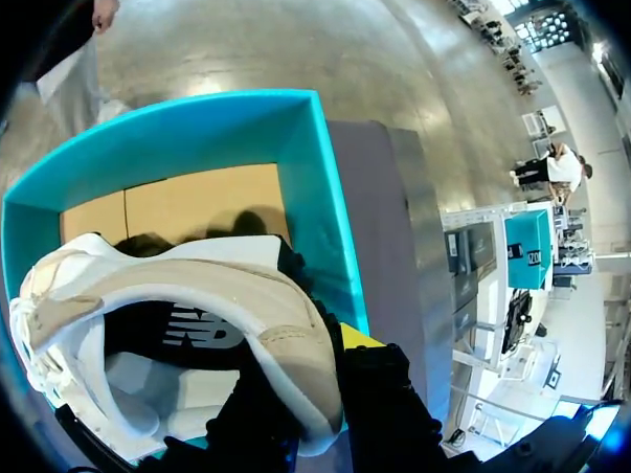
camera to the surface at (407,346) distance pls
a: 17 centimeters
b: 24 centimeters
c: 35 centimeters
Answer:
c
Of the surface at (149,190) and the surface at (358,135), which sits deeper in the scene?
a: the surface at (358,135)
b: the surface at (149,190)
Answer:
a
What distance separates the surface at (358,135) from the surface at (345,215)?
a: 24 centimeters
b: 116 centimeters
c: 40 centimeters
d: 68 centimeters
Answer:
a
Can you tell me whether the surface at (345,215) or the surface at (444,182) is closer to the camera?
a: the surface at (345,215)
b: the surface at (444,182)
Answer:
a
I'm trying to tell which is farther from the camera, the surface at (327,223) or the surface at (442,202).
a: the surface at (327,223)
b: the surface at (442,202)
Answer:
b
